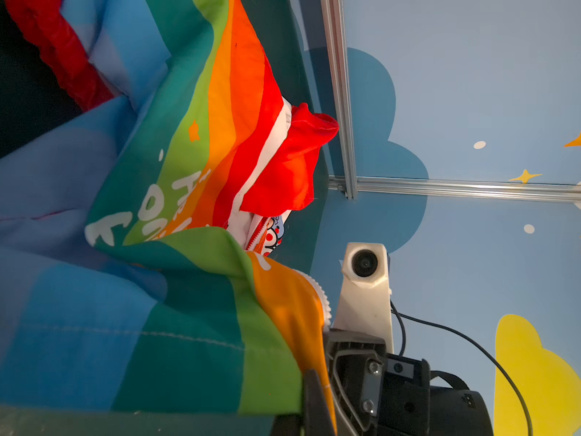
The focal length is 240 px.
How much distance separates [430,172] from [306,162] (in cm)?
48.3

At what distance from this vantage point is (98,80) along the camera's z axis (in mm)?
157

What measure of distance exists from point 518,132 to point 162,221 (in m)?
0.697

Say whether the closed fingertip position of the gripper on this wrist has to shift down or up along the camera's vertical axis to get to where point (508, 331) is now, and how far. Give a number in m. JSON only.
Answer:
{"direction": "down", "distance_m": 0.193}

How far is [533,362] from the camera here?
19.77 inches

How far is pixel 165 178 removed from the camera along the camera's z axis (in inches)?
6.33

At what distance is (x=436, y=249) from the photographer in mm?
650

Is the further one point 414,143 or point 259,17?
point 414,143

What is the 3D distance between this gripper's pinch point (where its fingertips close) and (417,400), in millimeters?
110

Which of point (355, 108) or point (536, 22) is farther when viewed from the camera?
point (355, 108)

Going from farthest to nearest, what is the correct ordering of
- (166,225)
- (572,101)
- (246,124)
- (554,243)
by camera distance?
1. (554,243)
2. (572,101)
3. (246,124)
4. (166,225)

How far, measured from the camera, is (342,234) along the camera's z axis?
29.35 inches

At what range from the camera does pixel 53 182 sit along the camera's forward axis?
128 millimetres

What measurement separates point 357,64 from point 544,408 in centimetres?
78.0

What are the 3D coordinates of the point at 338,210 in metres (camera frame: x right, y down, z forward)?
(0.155, -0.017, 0.779)

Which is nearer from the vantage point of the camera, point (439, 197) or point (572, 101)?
point (572, 101)

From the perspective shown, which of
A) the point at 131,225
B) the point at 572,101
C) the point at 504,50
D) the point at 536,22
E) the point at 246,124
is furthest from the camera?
the point at 572,101

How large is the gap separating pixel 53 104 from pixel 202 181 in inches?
3.56

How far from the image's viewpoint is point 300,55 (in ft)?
1.599

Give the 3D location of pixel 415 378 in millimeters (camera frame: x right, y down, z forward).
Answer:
(87, 103, 157)

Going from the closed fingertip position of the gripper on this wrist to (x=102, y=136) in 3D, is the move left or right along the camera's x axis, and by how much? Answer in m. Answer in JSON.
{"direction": "left", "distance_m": 0.106}

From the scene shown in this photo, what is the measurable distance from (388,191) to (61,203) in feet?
2.474

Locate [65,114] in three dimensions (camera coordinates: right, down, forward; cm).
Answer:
(-13.6, -5.8, 15.9)

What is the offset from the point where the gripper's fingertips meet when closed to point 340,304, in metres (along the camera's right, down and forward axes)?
(0.040, 0.012, 0.111)

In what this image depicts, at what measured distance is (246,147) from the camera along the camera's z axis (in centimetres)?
26.4

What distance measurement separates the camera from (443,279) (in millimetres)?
618

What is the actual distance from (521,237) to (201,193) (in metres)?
0.780
